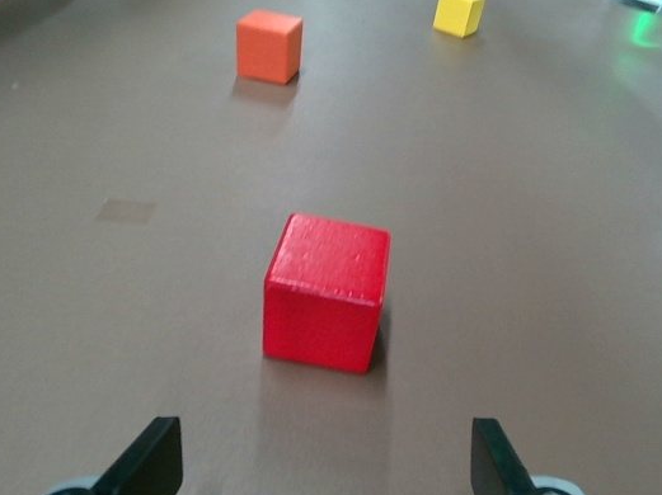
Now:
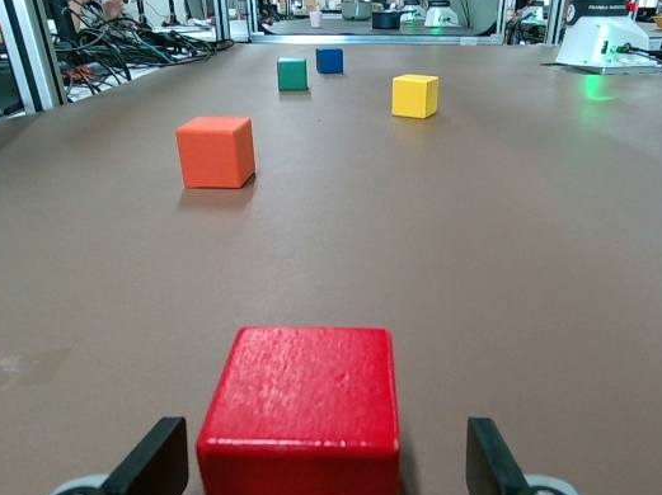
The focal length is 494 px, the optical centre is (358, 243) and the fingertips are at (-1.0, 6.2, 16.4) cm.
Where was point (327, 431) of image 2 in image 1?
[341, 286]
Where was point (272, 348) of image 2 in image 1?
[312, 230]
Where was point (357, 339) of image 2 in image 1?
[367, 235]
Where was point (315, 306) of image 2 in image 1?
[340, 204]
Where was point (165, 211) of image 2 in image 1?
[221, 96]
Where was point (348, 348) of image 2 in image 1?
[361, 240]
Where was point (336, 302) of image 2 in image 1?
[355, 205]
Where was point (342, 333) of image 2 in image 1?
[358, 229]
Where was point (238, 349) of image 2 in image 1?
[289, 227]
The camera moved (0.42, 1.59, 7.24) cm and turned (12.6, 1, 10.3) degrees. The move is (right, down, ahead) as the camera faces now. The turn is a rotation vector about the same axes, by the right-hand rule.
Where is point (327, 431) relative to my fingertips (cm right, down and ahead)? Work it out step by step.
In image 1: (341, 286)
Lens distortion: small
Without the rotation = (341, 286) rotated by (-12.6, -1, -10.3) degrees = (350, 402)
Shift in y = 402 - 431 = -29 px
Pixels from centre = 402 - 243 = 159 px
Depth = (focal length · move down - pixels from centre · move ahead) / shift = (494 · 1.59 - 159 · 7.24) / (-29) = (785.46 - 1151.16) / (-29) = -365.7 / (-29) = 12.6 cm
Right of the camera = (x - centre x) · depth / focal length = (327 - 358) · 12.6 / 494 = -0.8 cm
Down from the camera = (y - centre y) · depth / focal length = (431 - 243) · 12.6 / 494 = 4.8 cm
Offset = (right, down, depth) - fingertips = (-0.8, 4.8, 12.6) - (-1.0, 6.2, 16.4) = (0.2, -1.4, -3.8) cm
Between the fingers? maybe
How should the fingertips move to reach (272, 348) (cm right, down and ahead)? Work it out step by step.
In image 1: (312, 230)
Lens distortion: small
Without the rotation = (312, 230) rotated by (-12.6, -1, -10.3) degrees = (311, 349)
Shift in x = 311 - 272 = 39 px
Pixels from centre = 311 - 358 = -47 px
Depth = (focal length · move right - pixels from centre · move ahead) / shift = (494 · 0.42 - (-47) · 7.24) / 39 = (207.48 - (-340.28)) / 39 = 547.76 / 39 = 14.0 cm
Right of the camera = (x - centre x) · depth / focal length = (272 - 358) · 14.0 / 494 = -2.4 cm
Down from the camera = (y - centre y) · depth / focal length = (348 - 243) · 14.0 / 494 = 3.0 cm
Offset = (right, down, depth) - fingertips = (-2.4, 3.0, 14.0) - (-1.0, 6.2, 16.4) = (-1.4, -3.2, -2.4) cm
Between the fingers? no
